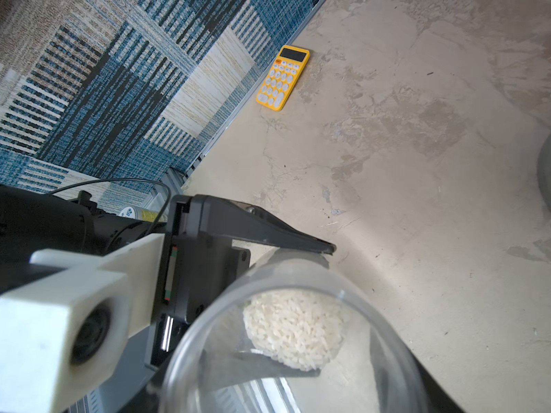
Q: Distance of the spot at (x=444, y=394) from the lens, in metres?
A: 0.052
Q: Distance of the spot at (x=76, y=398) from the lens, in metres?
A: 0.076
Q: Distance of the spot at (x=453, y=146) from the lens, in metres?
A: 0.338
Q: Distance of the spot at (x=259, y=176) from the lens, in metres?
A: 0.517
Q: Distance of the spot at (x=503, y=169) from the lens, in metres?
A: 0.302
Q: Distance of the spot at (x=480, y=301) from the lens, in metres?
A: 0.285
